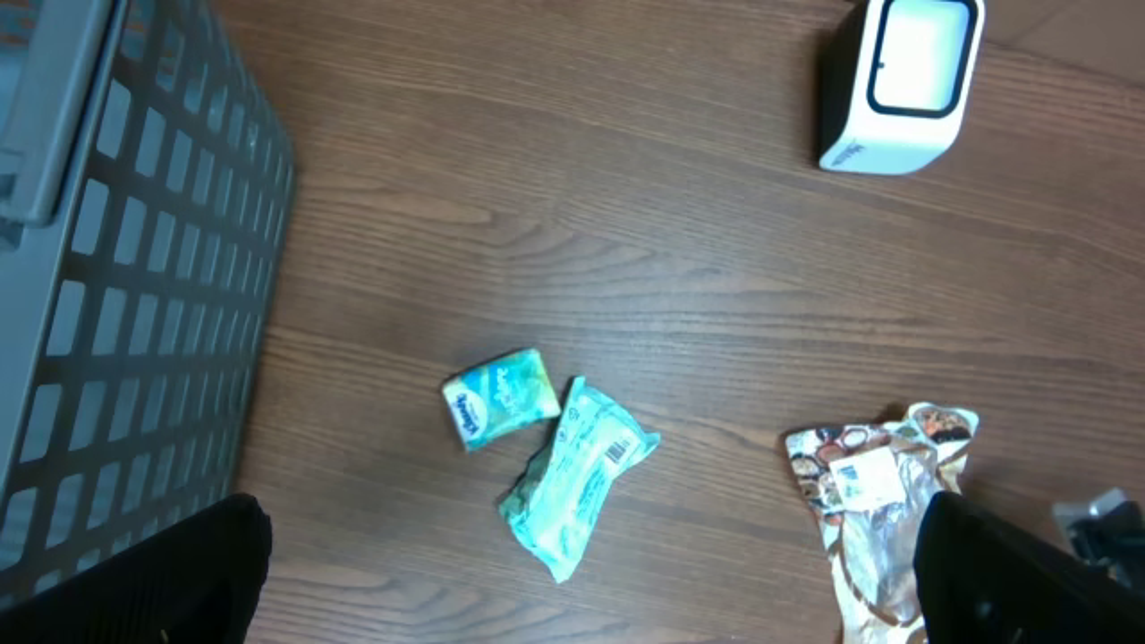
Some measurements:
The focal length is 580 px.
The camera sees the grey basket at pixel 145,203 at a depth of 24.7 cm.
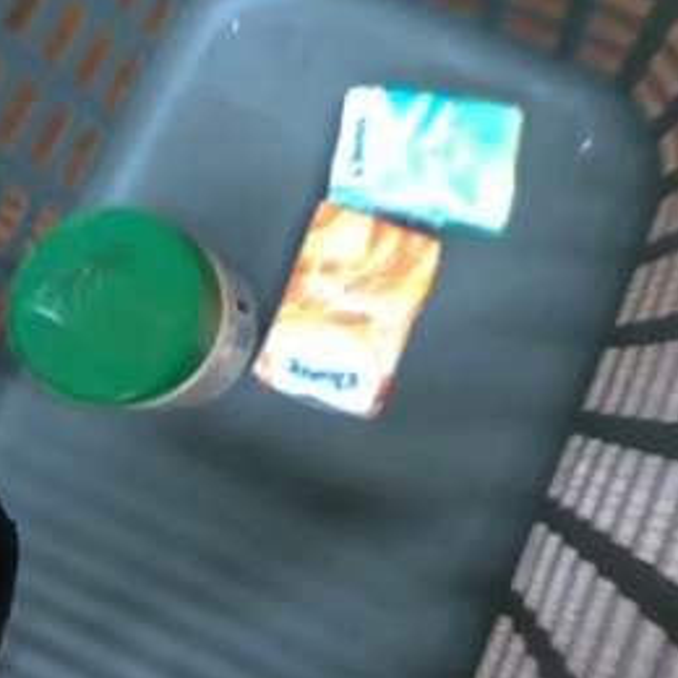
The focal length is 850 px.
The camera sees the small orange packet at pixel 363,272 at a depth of 34.4 cm.
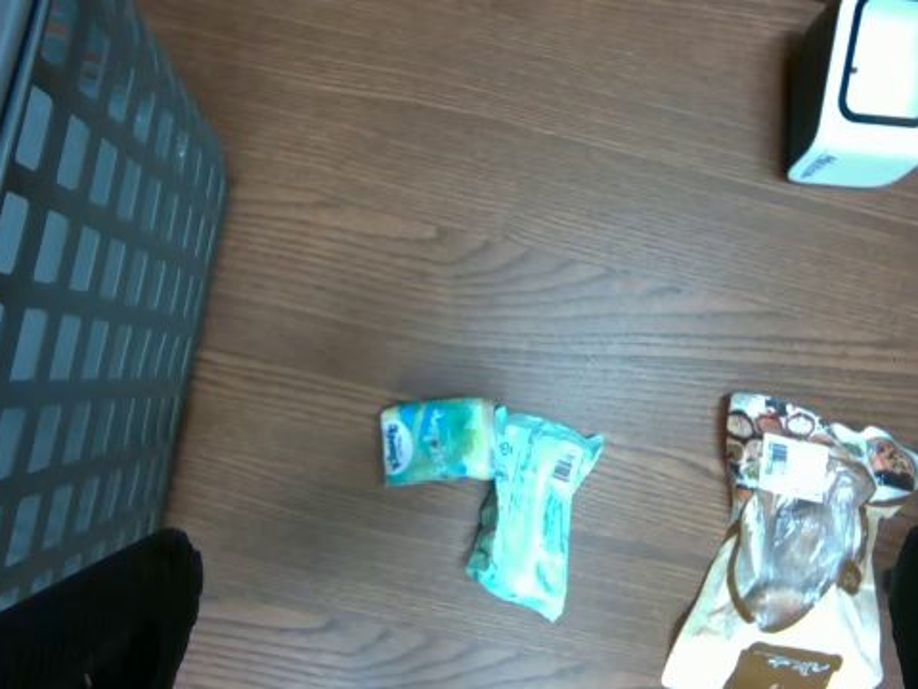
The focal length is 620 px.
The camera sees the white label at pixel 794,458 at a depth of 45.1 cm.
